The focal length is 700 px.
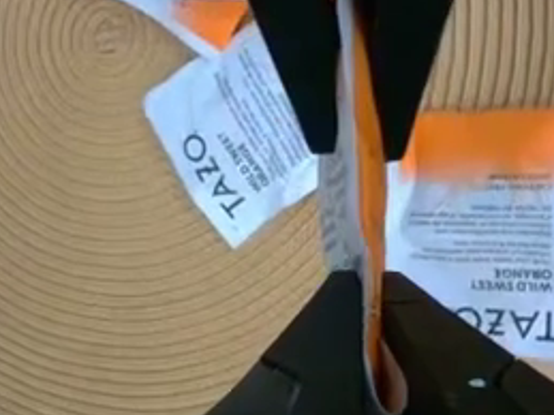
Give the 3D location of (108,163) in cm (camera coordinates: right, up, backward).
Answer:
(-6.6, 1.7, -27.8)

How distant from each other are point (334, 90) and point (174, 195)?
0.582 ft

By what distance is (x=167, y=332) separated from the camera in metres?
0.274

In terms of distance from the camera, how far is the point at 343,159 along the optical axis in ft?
0.338

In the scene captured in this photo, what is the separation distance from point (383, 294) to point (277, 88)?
0.521ft

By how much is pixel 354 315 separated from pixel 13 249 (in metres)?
0.238

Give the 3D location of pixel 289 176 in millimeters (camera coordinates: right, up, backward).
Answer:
(5, 11, -248)

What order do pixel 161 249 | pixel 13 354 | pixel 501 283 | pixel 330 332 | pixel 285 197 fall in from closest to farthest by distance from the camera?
pixel 330 332 < pixel 501 283 < pixel 285 197 < pixel 161 249 < pixel 13 354

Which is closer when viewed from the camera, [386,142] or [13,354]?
[386,142]

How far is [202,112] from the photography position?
25.8 centimetres

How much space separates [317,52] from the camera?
0.094 metres

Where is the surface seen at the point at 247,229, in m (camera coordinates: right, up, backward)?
(-0.011, -0.008, -0.259)

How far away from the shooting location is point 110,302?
0.924ft

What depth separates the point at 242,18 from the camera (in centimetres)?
24.9

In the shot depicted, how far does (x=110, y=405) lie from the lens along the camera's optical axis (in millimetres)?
285

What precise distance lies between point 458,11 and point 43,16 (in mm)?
163

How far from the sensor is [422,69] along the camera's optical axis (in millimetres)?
95

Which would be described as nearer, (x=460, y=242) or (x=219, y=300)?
(x=460, y=242)

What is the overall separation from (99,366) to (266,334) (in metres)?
0.074

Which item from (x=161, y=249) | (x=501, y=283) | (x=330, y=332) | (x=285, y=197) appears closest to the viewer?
(x=330, y=332)

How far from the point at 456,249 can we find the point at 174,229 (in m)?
0.107

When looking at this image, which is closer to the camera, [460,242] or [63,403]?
[460,242]

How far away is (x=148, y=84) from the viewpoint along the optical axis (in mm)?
270
